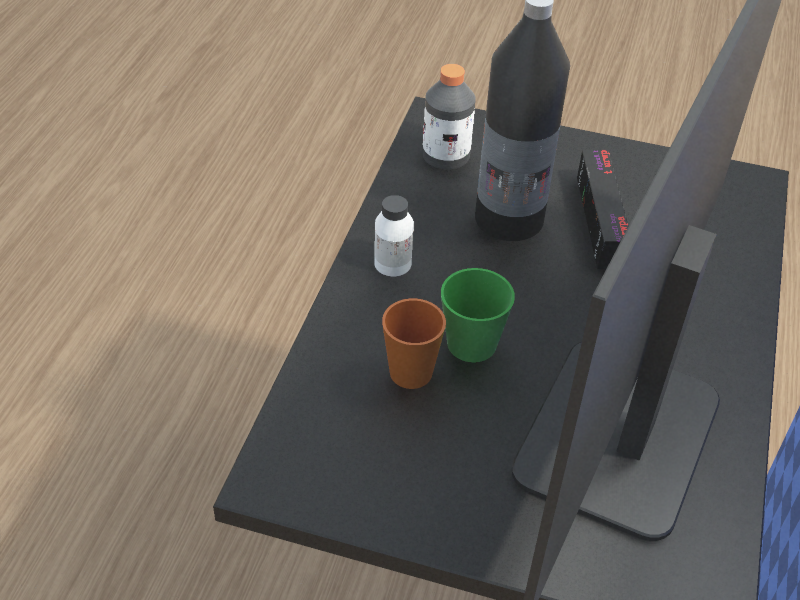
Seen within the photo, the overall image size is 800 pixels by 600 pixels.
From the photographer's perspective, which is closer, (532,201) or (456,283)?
(456,283)

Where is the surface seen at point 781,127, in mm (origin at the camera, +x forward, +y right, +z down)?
(3072, 1078, -487)

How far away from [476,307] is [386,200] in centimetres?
16.2

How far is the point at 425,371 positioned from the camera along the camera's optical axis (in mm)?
1163

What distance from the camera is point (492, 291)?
3.968ft

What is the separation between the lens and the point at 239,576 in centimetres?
204.0

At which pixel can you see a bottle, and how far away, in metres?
[393, 237], 1.258 metres

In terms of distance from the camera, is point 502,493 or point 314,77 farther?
point 314,77

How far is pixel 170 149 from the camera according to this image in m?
2.92

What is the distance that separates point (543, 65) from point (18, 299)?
5.617 ft

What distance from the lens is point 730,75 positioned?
2.758ft

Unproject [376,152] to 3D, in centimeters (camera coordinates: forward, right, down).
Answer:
(293.6, -6.3, -39.8)

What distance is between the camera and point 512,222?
52.38 inches

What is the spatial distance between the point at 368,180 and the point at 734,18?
4.685 feet

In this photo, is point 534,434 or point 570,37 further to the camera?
point 570,37

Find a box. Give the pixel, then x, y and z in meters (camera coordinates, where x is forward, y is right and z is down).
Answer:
(601, 205), at (1.333, 0.247, -0.116)

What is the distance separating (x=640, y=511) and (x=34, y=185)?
215.0 cm

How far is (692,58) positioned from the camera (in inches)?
129.96

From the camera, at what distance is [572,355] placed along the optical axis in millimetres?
1211
